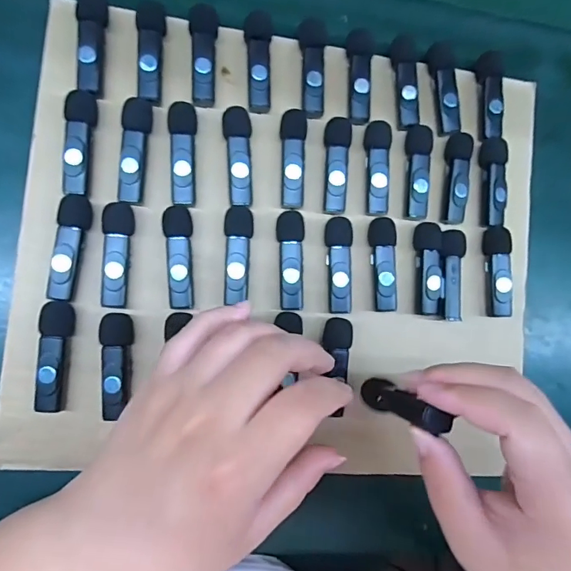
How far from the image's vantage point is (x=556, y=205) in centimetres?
34.0

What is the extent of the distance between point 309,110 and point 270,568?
1.137ft

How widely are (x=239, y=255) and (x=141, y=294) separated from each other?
0.222 feet

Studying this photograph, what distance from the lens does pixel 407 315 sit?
0.32 m

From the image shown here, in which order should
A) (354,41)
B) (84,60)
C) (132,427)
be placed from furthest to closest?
(354,41), (84,60), (132,427)

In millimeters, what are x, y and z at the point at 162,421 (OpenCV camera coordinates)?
(-52, 57, 186)

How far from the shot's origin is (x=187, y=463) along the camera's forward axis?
172mm

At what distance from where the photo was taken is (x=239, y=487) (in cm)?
16.5

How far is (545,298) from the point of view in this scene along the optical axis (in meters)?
0.34

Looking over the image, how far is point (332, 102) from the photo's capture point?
318 mm

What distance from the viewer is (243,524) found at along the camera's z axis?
0.18 metres

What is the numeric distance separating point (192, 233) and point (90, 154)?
79 mm

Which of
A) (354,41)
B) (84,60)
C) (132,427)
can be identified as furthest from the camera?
(354,41)

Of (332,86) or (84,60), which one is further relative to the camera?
(332,86)

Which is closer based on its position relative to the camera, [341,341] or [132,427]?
[132,427]

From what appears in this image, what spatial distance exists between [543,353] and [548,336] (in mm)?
13

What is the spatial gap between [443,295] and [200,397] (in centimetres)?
19.4

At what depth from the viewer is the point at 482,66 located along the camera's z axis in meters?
0.33

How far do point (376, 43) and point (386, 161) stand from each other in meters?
0.08

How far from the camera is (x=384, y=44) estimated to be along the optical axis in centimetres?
31.5

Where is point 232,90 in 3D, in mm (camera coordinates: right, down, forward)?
(-36, -133, 303)

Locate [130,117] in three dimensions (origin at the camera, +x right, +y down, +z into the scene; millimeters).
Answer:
(-98, -106, 280)

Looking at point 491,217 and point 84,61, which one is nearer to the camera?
point 84,61
